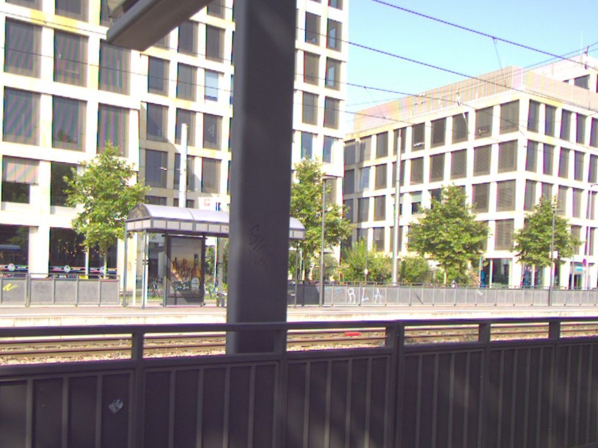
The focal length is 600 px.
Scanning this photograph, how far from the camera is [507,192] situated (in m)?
63.8

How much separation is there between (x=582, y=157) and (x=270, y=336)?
74.3 m

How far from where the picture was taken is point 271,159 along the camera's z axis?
9.30 ft

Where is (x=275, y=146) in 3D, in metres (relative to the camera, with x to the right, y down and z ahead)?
(-0.12, -0.34, 2.80)

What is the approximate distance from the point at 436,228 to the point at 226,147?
1703 inches

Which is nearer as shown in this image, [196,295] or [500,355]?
[500,355]

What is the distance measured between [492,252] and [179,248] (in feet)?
167

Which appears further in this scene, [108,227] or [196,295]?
[108,227]

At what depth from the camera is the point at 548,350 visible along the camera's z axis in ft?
32.2

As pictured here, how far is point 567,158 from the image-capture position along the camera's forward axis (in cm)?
6877

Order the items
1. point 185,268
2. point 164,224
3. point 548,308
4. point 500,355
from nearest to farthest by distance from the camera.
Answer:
point 500,355, point 164,224, point 185,268, point 548,308

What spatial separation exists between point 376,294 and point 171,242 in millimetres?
9472

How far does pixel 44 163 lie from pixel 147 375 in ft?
102

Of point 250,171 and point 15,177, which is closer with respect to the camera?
point 250,171

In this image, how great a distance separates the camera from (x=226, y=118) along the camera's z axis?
2.72 m

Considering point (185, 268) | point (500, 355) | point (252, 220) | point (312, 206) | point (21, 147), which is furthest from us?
point (312, 206)

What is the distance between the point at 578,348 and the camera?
10133 millimetres

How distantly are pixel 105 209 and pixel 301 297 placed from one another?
11.5 metres

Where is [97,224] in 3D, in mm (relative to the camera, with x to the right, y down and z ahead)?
(-9830, -17, 28308)

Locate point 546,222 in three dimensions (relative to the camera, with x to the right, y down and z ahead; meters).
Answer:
(19.75, 0.03, 53.15)

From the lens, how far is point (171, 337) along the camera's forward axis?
42.7 ft

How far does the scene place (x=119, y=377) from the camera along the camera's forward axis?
5.49 m

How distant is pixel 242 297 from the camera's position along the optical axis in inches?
106
